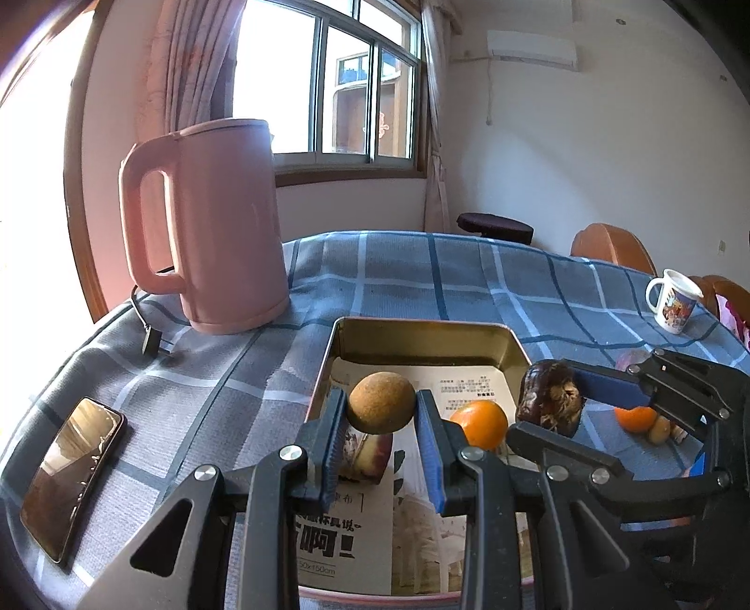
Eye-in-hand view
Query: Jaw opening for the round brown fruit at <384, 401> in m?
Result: 0.026 m.
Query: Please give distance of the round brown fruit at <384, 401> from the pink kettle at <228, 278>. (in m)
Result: 0.240 m.
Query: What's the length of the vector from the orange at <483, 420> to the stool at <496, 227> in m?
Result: 2.078 m.
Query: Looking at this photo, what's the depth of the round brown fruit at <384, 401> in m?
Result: 0.107 m.
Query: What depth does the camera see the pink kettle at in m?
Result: 0.270 m.
